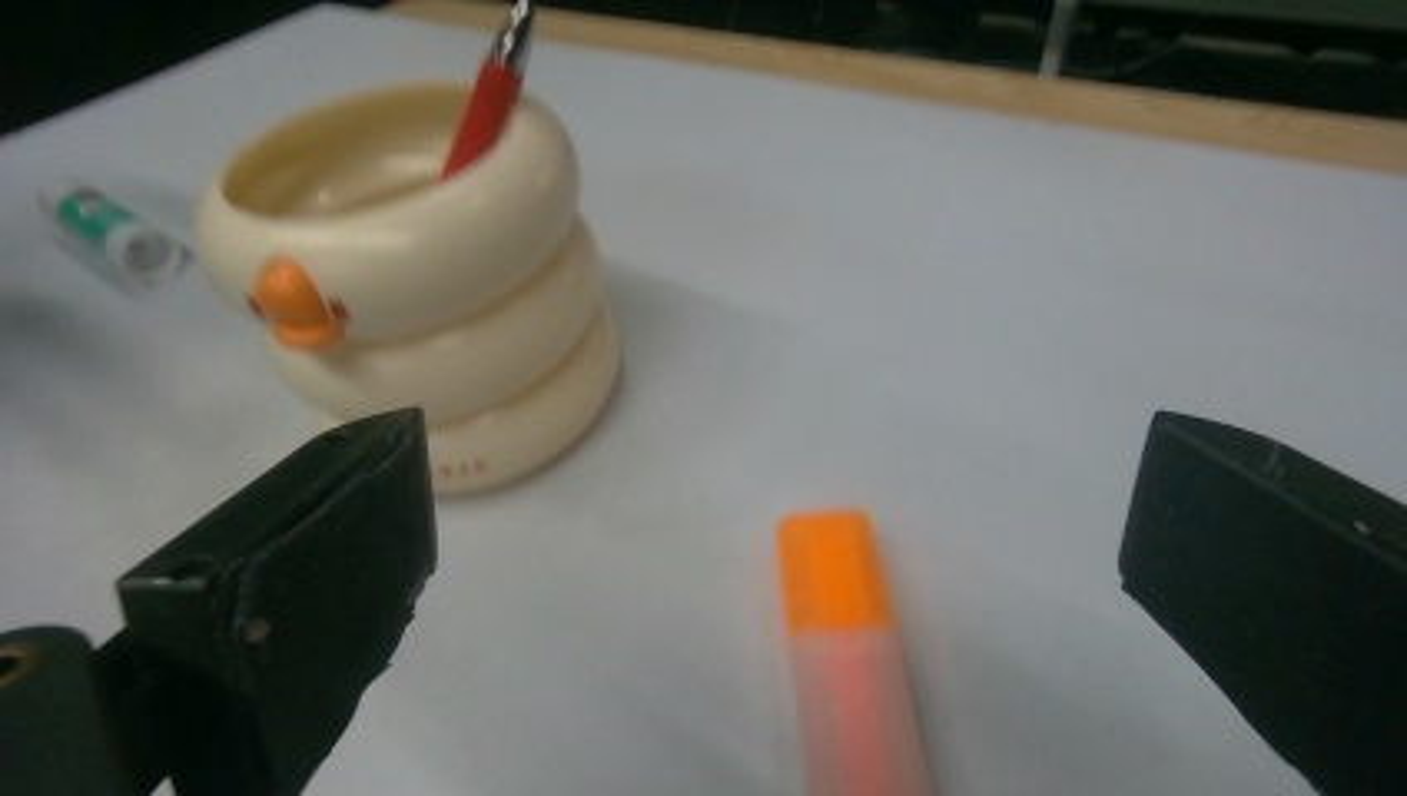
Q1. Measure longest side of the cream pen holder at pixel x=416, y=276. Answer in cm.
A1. 12.4 cm

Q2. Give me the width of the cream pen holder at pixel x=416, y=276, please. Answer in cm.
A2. 8.6 cm

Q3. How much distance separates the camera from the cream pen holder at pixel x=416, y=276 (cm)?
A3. 16.9 cm

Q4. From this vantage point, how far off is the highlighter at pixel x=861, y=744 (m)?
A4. 0.155 m

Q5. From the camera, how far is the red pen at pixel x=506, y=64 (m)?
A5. 0.187 m

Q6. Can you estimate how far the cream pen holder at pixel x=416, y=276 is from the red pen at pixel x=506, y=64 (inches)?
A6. 2.5 in

